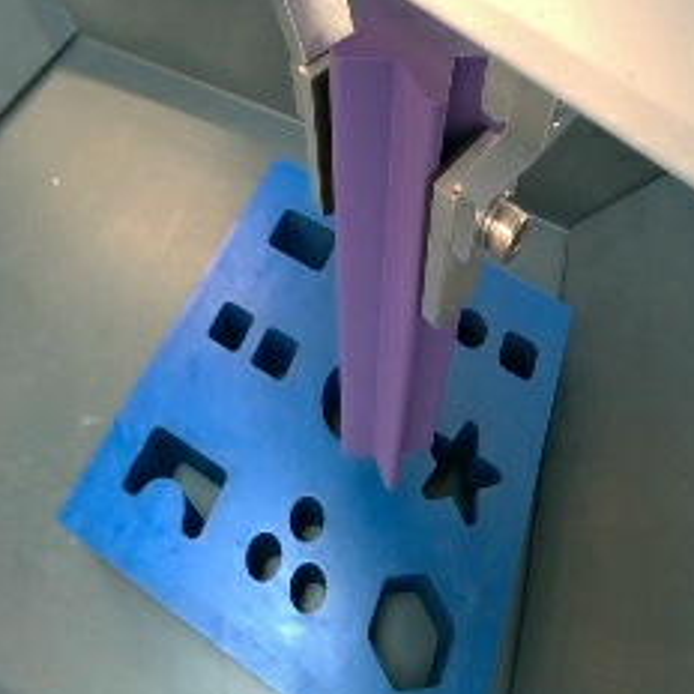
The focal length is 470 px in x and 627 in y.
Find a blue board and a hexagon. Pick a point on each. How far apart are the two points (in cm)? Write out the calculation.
Blue board: at (255, 504), depth ≈ 25.3 cm
Hexagon: at (411, 629), depth ≈ 27.7 cm
Offset across the image ≈ 10.7 cm
Depth offset = 27.7 − 25.3 = 2.4 cm
Distance = √(offset across the image² + depth offset²) = √(10.7² + 2.4²) = 11.0 cm
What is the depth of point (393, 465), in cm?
20.1
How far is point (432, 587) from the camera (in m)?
0.247
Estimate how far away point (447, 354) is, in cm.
17.4
